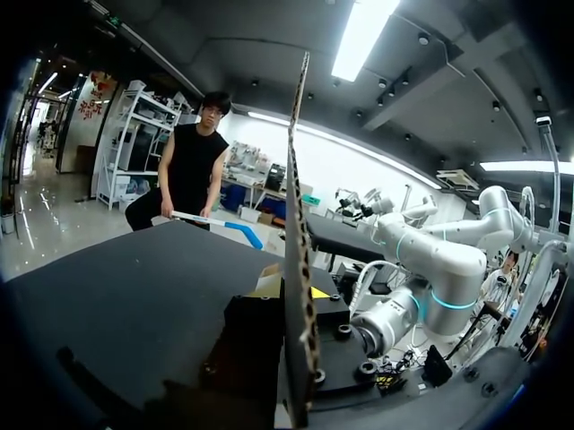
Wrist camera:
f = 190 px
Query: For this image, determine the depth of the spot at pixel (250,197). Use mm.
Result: 4605 mm
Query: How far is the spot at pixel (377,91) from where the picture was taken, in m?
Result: 2.846 m
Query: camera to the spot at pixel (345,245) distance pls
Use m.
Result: 1.304 m
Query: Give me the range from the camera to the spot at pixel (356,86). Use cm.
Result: 294.9 cm
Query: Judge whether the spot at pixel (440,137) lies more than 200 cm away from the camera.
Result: yes
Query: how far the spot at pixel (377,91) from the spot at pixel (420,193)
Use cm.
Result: 374.5 cm
